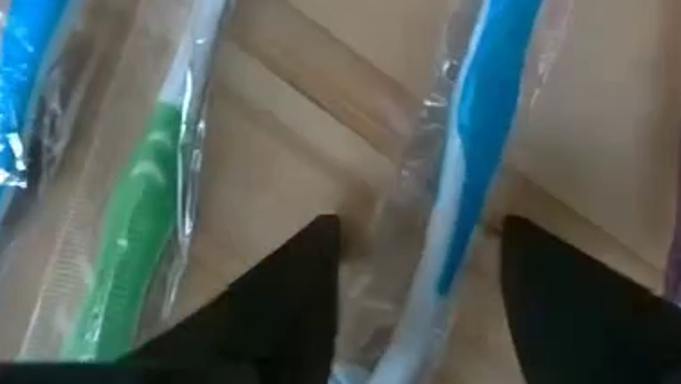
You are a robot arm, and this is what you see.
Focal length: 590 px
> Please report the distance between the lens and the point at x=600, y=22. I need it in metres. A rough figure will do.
0.10 m
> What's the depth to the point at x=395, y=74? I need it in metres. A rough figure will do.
0.11 m
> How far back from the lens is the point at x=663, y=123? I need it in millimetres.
103 mm
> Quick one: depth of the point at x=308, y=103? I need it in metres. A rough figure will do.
0.11 m
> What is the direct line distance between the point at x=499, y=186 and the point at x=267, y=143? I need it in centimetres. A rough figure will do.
4 cm
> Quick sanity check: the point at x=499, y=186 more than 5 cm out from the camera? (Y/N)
Y
